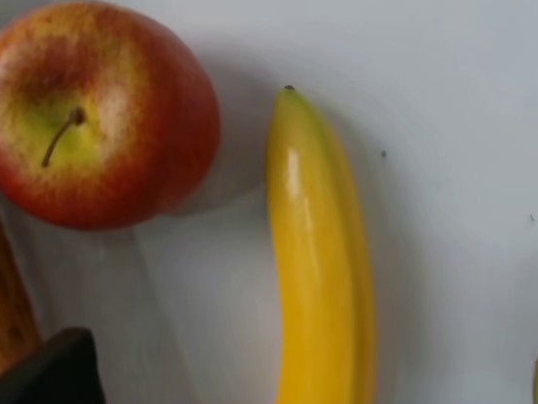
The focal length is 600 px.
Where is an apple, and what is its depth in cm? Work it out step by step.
Location: (96, 114)
Endpoints: (108, 4), (108, 228)
Span in the image = 228 - 4 = 224 px
True span ≈ 7.2 cm
Depth = focal length × true span / span in the image = 600 × 7.2 / 224 = 19.3 cm
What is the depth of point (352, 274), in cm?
21.6
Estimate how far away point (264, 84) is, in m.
0.261
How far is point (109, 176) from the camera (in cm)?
18.7
